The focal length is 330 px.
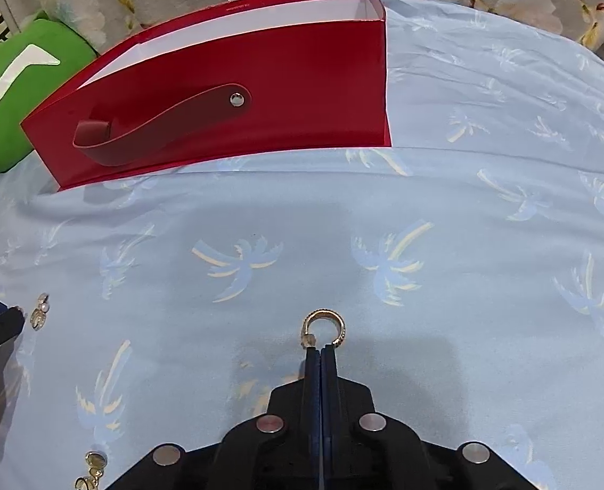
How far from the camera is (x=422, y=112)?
25.0 centimetres

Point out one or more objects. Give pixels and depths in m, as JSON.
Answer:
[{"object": "bag", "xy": [223, 96], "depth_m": 0.197}, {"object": "drop earring", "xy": [90, 479], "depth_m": 0.098}, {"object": "pearl earring", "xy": [40, 312], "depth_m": 0.169}]

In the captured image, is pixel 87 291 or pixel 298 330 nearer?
pixel 298 330

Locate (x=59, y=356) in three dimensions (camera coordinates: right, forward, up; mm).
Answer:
(-141, 144, -59)

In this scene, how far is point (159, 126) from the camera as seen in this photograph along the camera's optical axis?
0.20 meters

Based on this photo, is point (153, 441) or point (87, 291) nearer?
point (153, 441)

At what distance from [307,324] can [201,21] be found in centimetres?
42.3

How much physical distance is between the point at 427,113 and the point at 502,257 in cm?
15.8

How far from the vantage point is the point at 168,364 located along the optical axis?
0.13 metres

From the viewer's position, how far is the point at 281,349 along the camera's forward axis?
131mm

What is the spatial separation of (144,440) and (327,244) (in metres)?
0.13

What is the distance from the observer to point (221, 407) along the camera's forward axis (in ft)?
0.39

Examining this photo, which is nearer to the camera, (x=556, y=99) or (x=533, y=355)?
(x=533, y=355)

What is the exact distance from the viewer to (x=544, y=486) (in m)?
0.07

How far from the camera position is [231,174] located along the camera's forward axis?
0.22 meters

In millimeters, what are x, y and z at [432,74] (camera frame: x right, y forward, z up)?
(136, 304, 188)

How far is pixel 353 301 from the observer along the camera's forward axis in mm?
141

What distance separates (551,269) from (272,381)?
146 mm
